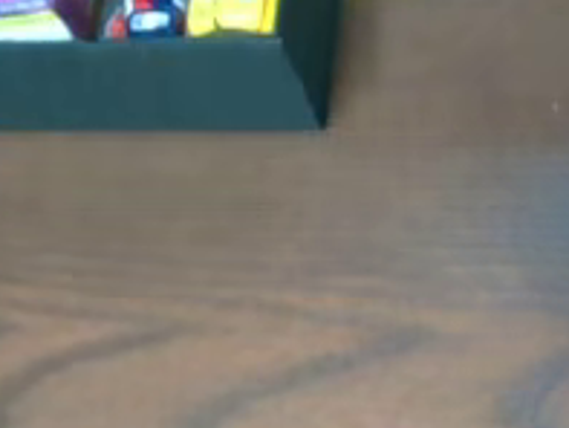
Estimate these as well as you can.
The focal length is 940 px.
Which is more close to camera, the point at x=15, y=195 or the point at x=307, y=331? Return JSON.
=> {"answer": "point at x=307, y=331"}
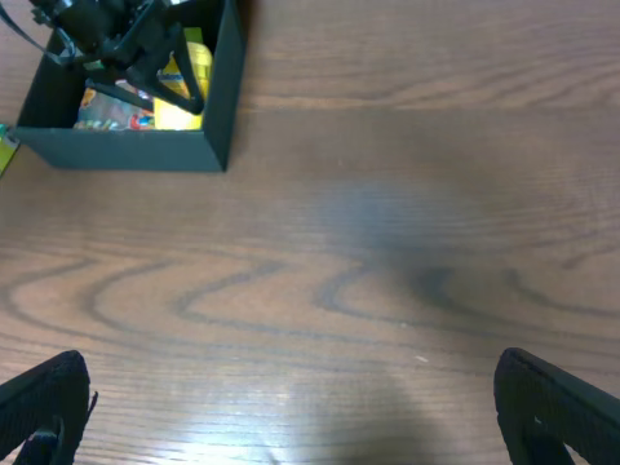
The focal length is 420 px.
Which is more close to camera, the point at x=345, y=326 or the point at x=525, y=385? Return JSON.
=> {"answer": "point at x=525, y=385"}
